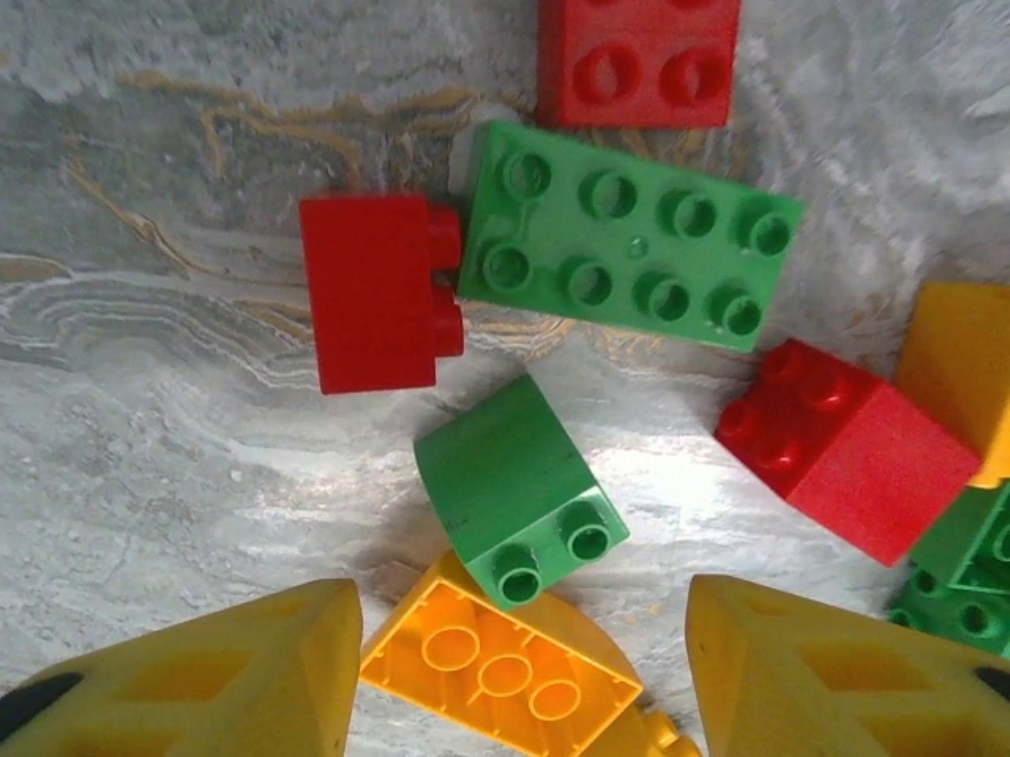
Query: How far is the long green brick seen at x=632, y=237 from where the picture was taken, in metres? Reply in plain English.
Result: The camera sees the long green brick seen at x=632, y=237 at a depth of 0.115 metres.
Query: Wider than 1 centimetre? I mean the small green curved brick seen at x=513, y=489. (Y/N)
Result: Y
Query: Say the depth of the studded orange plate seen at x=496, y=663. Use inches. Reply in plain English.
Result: The distance from the camera to the studded orange plate seen at x=496, y=663 is 5.8 inches.
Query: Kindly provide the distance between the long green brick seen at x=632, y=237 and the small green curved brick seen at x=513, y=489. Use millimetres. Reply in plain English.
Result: Taking depth into account, the long green brick seen at x=632, y=237 and the small green curved brick seen at x=513, y=489 are 54 millimetres apart.
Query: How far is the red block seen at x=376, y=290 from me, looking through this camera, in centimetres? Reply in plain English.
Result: The red block seen at x=376, y=290 has a depth from the camera of 9.8 centimetres.
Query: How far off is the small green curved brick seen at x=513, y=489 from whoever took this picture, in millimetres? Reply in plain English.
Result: The depth of the small green curved brick seen at x=513, y=489 is 125 millimetres.
